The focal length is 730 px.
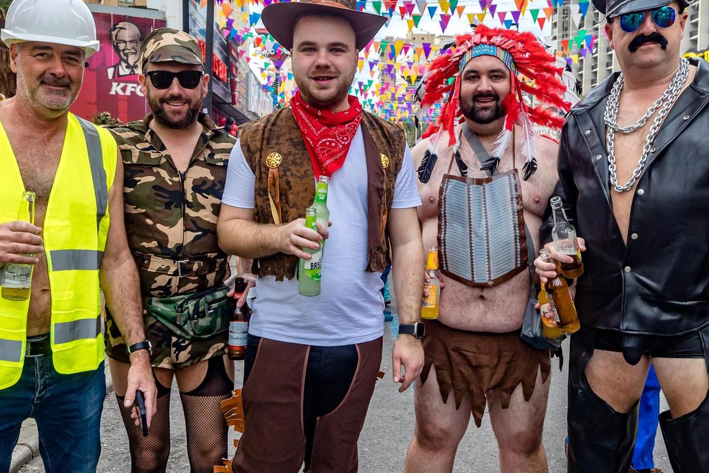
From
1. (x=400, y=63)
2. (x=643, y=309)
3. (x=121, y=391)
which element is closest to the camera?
(x=643, y=309)

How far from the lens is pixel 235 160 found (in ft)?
8.85

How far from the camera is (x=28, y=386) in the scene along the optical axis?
235cm

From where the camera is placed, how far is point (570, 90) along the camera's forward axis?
12.3 feet

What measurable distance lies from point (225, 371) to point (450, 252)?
42.1 inches

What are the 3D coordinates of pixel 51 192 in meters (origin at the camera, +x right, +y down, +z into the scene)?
(-0.97, -0.14, 2.39)

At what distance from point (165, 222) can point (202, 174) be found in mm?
249

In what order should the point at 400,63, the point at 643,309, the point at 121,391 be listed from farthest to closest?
the point at 400,63, the point at 121,391, the point at 643,309

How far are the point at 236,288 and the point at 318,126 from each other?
0.83 m

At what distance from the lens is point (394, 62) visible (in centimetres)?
1900

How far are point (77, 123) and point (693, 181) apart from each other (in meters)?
2.08

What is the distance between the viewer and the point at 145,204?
2.86 meters

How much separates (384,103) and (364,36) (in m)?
25.2

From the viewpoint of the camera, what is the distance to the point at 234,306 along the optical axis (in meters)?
3.01

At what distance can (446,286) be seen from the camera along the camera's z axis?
3.12 metres

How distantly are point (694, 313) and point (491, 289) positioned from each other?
0.91m

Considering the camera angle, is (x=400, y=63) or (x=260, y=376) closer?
(x=260, y=376)

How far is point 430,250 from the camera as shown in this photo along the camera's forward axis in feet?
10.1

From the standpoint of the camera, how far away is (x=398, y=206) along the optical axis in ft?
9.12

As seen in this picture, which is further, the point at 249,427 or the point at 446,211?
the point at 446,211

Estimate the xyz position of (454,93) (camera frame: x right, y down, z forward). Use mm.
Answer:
(460, -654, 3365)

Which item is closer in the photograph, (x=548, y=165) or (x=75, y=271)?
(x=75, y=271)

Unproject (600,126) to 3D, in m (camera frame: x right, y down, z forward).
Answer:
(0.87, -0.39, 2.57)
